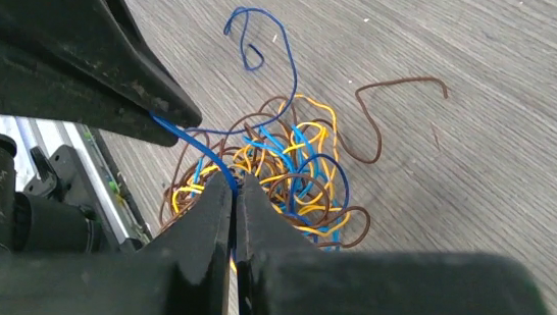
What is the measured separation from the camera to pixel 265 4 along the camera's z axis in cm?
34.5

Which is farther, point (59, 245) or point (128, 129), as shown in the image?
point (59, 245)

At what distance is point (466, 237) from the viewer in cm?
23.1

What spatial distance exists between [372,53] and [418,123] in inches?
2.30

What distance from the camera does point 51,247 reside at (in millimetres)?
300

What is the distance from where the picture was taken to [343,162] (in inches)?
10.78

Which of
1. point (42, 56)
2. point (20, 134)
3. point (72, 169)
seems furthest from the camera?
point (20, 134)

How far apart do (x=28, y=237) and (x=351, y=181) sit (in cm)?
21.6

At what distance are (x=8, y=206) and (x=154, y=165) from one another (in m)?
0.11

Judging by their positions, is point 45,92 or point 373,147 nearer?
point 45,92

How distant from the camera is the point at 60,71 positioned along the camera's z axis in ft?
0.30

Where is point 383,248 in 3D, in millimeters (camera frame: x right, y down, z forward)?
(56, 49, 248)

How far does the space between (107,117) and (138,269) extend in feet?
0.28

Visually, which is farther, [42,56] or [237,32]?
[237,32]

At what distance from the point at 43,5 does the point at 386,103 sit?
22.4 cm

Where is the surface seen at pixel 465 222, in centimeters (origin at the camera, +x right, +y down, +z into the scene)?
(9.4, 3.2, 23.3)

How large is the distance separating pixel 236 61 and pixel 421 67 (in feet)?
0.46

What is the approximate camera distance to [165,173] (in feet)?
1.11

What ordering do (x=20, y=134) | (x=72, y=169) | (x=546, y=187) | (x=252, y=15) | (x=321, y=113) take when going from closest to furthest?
(x=546, y=187)
(x=321, y=113)
(x=252, y=15)
(x=72, y=169)
(x=20, y=134)

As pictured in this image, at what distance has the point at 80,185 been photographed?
14.52 inches

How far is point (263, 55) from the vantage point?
33.0 cm

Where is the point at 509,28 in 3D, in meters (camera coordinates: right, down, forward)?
(0.128, -0.073, 0.252)

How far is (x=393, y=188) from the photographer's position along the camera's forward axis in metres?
0.26
